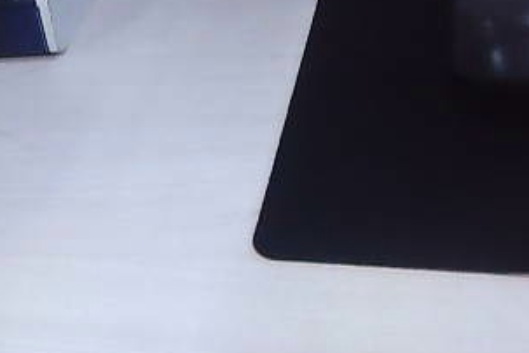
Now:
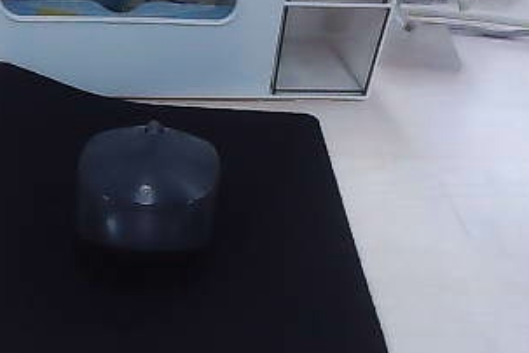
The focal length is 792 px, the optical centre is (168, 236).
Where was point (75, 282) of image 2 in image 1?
[454, 124]
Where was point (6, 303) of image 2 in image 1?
[378, 149]
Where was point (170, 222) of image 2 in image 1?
out of view
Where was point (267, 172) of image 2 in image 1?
out of view
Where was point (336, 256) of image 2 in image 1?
out of view
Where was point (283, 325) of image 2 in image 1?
out of view
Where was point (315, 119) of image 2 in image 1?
out of view
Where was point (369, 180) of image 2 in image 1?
out of view
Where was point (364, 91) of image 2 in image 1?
out of view
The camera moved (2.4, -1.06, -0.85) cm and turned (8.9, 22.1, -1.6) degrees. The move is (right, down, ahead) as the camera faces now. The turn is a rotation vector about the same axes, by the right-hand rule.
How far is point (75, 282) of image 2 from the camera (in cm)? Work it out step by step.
Same point in image 1: (454, 124)
Lens distortion: small
Without the rotation = (454, 124) rotated by (-8.9, -22.1, 1.6) degrees = (136, 255)
Disparity in x = 136 − 75 = 61 px
Pixels from centre = 136 − 168 = -32 px
Depth = (focal length × move right − pixels from centre × move ahead) / disparity = (792 × 2.4 − (-32) × (-0.85)) / 61 = (1900.8 − 27.2) / 61 = 1873.6 / 61 = 30.7 cm
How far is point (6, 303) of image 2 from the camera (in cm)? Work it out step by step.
Same point in image 1: (378, 149)
Lens distortion: small
Without the rotation = (378, 149) rotated by (-8.9, -22.1, 1.6) degrees = (67, 276)
Disparity in x = 67 − 6 = 61 px
Pixels from centre = 67 − 168 = -101 px
Depth = (focal length × move right − pixels from centre × move ahead) / disparity = (792 × 2.4 − (-101) × (-0.85)) / 61 = (1900.8 − 85.85) / 61 = 1814.95 / 61 = 29.8 cm
